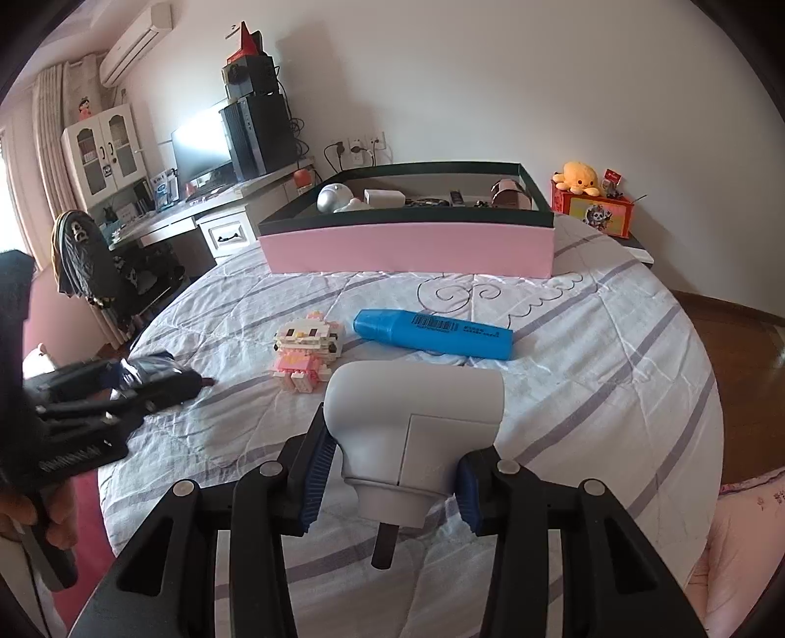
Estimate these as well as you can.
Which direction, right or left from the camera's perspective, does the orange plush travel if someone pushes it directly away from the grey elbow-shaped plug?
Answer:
right
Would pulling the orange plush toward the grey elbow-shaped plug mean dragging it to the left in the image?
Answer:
yes
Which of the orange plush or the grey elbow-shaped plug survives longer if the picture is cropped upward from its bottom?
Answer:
the orange plush
